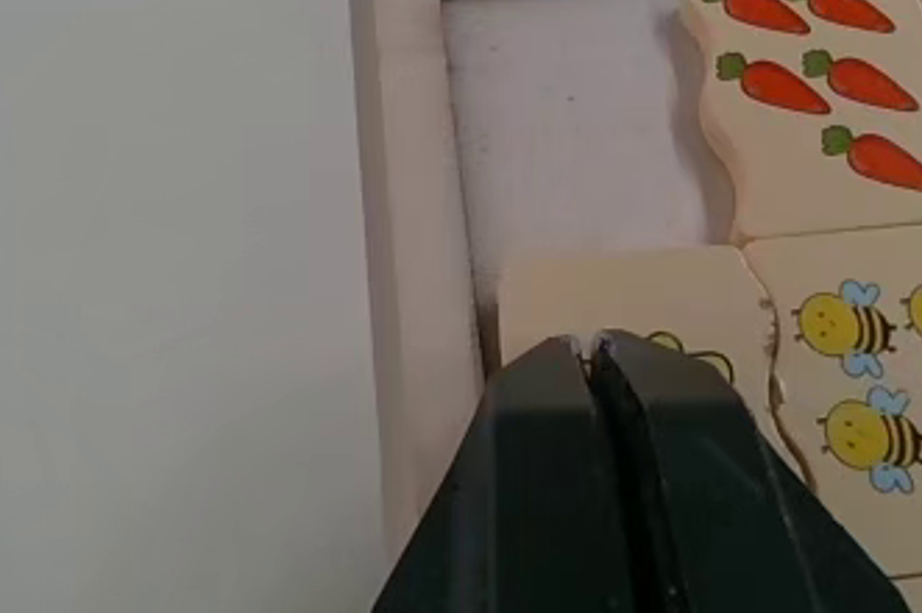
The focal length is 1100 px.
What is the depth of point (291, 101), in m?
0.130
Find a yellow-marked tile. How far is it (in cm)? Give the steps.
Position in the image: (572, 293)
Edges: (508, 270), (770, 357)
Size in the image = √((770 - 508)² + (357 - 270)²) = 276 px
True size ≈ 2.8 cm
Distance = focal length × true size / size in the image = 1100 × 2.8 / 276 = 11.2 cm
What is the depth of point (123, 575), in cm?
10.6
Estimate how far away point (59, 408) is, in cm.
11.4
